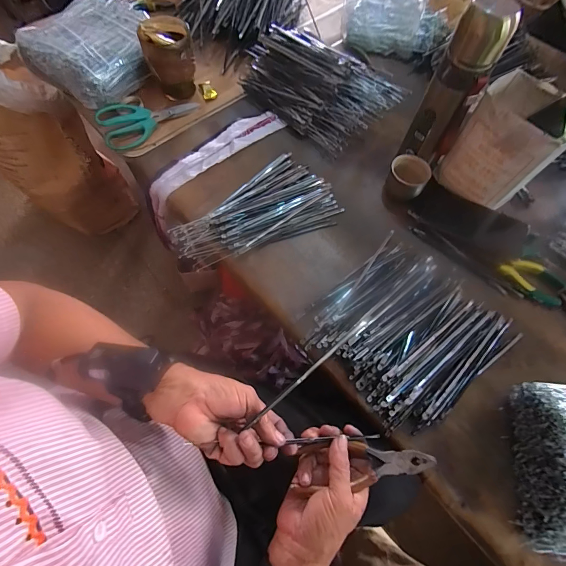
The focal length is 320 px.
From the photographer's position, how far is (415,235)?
52.0 centimetres

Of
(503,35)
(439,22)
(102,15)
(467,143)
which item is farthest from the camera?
(439,22)

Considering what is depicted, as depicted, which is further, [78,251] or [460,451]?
[78,251]

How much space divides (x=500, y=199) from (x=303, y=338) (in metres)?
0.379

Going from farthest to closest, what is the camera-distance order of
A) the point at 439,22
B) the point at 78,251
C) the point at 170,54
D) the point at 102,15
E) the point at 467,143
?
the point at 78,251 > the point at 439,22 > the point at 102,15 > the point at 170,54 > the point at 467,143

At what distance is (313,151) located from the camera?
1.925 feet

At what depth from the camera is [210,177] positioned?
566 mm

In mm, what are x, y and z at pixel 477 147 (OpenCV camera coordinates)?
(282, -197, 468)

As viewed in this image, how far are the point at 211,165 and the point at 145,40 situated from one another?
9.77 inches

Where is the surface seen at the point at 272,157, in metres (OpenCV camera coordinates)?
(-0.019, -0.227, 0.582)

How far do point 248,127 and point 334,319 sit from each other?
40.5 cm

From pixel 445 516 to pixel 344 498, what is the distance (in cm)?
92.2

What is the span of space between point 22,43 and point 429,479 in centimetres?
95.0

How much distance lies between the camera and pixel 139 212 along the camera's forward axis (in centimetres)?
127.1

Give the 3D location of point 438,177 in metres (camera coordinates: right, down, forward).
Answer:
(0.269, -0.182, 0.557)

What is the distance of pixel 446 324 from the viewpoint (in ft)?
1.463

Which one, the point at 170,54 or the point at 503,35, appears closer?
the point at 503,35

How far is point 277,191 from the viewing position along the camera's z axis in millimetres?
534

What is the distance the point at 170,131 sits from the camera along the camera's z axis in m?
0.613

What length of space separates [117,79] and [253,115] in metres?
0.252

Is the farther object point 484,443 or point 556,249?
point 556,249

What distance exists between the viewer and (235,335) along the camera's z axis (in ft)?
3.120

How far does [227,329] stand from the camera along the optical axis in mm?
970
